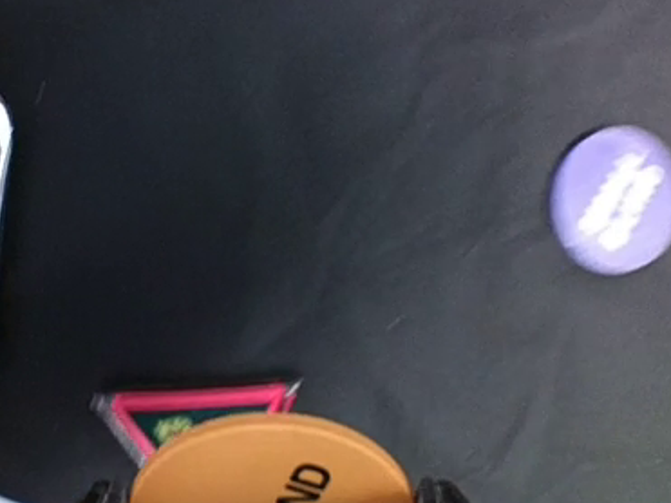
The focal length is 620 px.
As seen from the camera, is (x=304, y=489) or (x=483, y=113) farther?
(x=483, y=113)

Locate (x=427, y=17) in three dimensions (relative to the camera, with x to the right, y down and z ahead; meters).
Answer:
(0.031, -0.076, 0.191)

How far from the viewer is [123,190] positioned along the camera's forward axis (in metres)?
0.20

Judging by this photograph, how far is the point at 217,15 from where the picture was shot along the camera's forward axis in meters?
0.19

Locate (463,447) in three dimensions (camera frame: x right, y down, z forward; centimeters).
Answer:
(4.3, 6.5, 19.6)

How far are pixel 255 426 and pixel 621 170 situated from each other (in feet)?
0.51

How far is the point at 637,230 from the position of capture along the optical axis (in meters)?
0.19

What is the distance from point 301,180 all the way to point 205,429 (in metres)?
0.12

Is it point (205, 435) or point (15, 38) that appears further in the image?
point (15, 38)

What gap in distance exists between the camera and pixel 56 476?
201 mm

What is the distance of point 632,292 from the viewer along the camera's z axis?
193 millimetres

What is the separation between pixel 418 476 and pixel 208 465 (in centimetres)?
12.6

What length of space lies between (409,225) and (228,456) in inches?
4.71

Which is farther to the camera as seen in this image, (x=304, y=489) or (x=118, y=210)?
(x=118, y=210)

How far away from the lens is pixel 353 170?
194 mm

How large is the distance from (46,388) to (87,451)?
2.7 cm

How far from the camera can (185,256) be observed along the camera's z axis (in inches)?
7.73

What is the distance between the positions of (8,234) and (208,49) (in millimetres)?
97

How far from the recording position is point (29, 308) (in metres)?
0.20

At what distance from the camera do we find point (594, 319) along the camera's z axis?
7.62 inches

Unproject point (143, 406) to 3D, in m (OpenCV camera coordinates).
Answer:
(-0.063, 0.053, 0.196)
